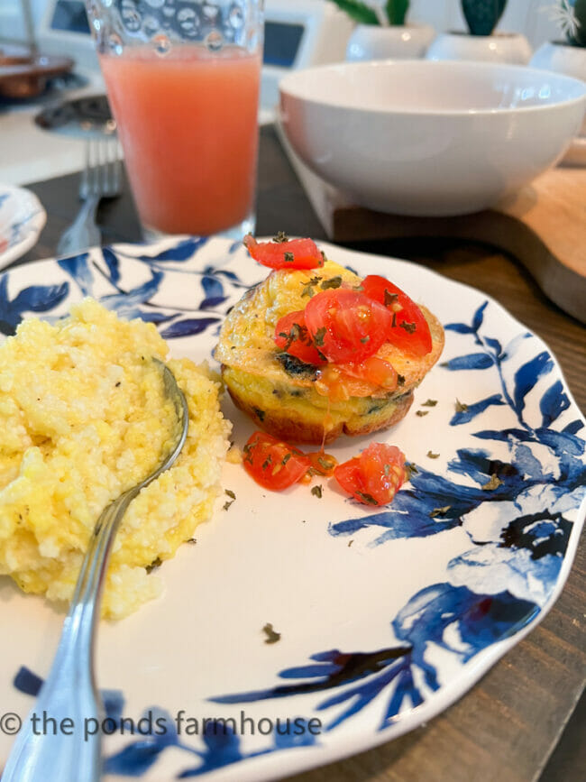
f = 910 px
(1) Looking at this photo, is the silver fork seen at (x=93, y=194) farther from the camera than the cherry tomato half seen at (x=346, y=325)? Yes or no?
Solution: yes
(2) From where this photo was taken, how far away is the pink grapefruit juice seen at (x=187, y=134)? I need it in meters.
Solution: 0.472 m
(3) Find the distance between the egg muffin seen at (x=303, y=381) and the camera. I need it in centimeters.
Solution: 34.7 cm
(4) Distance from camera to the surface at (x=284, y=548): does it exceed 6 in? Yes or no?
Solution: yes
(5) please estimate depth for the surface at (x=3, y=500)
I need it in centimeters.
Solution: 30.7 cm
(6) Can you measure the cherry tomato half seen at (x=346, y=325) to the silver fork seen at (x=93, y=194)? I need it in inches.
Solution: 10.5 in
